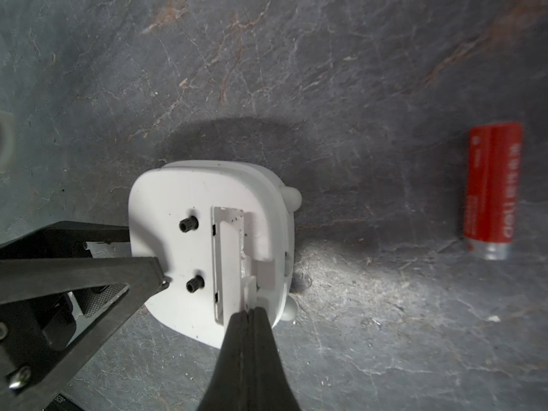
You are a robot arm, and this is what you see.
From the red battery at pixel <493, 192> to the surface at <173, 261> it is 13.8 cm.
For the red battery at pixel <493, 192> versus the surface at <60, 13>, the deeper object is the surface at <60, 13>.
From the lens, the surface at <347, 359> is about 14.1 cm away.
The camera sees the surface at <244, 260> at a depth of 10.0 cm.
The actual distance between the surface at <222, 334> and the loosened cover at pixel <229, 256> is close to 4.2 cm.
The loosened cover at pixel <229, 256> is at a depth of 10.1 cm.
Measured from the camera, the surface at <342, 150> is 11.9 cm away.
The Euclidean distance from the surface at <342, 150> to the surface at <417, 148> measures 3.1 cm.
